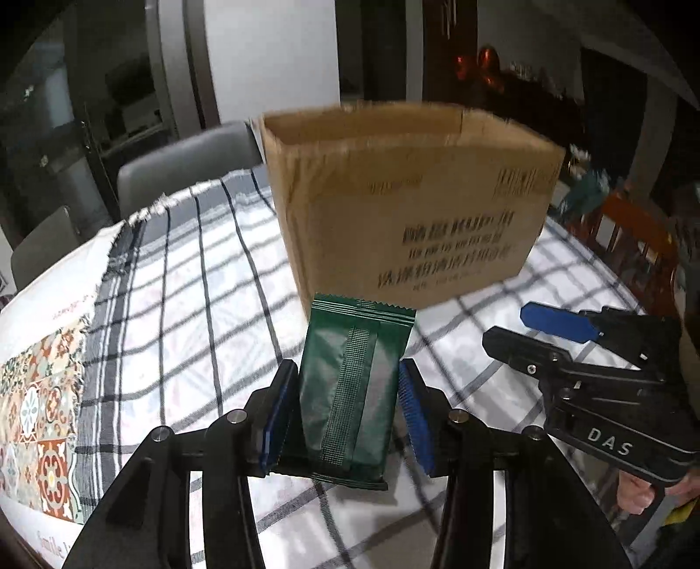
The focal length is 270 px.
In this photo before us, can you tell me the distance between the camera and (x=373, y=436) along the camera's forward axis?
4.03 inches

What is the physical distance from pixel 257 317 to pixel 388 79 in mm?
3108

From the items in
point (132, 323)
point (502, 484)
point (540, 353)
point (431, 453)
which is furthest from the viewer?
point (132, 323)

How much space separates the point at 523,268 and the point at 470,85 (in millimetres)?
2673

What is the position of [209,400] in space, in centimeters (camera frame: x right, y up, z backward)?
(-11.0, -8.2, -18.5)

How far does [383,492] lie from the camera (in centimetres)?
13.9

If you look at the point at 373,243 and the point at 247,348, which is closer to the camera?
the point at 373,243

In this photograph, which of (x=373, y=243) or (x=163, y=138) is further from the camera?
(x=163, y=138)

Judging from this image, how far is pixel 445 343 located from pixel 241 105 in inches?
50.83

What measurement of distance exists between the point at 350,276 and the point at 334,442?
0.336 feet

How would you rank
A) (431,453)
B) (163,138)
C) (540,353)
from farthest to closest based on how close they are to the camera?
(163,138) > (540,353) > (431,453)

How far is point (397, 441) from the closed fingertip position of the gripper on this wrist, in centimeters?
7.9

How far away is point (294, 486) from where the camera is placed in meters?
0.14

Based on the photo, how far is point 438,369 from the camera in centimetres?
19.7

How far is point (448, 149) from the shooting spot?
123 millimetres

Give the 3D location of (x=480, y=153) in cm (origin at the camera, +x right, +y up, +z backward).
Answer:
(7.9, 8.5, -12.9)

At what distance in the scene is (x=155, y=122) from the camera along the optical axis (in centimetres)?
202.9

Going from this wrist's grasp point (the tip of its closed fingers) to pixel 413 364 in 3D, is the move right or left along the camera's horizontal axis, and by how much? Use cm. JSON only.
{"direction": "right", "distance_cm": 3.0}

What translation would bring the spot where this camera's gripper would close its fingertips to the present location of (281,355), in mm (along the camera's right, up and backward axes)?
(-54, -12, -82)

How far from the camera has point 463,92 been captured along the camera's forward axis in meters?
1.84

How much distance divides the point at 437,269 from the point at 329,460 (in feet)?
0.50

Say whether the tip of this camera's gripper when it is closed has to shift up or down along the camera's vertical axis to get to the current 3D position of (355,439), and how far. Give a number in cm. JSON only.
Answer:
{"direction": "down", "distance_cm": 2.5}

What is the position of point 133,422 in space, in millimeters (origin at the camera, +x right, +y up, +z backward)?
(-190, -111, -163)

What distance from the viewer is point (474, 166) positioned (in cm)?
13.5

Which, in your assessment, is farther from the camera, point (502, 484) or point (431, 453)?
point (502, 484)

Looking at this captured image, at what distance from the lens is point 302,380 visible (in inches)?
4.59

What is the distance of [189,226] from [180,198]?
152 mm
